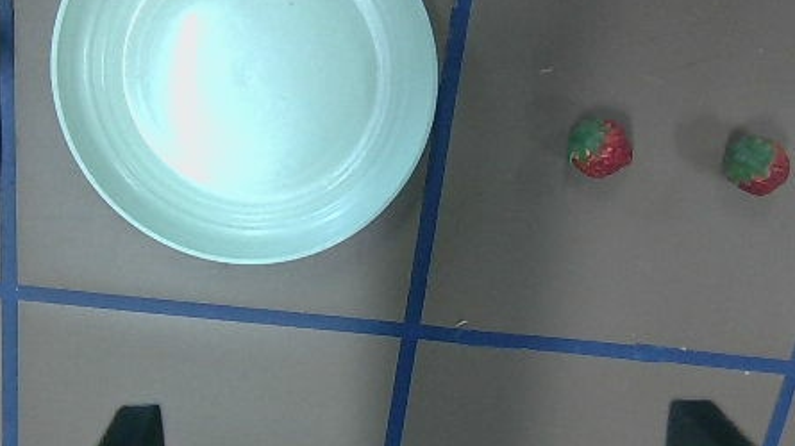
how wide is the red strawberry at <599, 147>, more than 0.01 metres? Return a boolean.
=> true
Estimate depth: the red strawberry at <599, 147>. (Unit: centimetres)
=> 43.7 centimetres
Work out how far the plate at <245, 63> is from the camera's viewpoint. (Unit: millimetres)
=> 442 millimetres
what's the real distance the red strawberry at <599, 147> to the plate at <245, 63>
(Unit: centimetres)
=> 19.1 centimetres
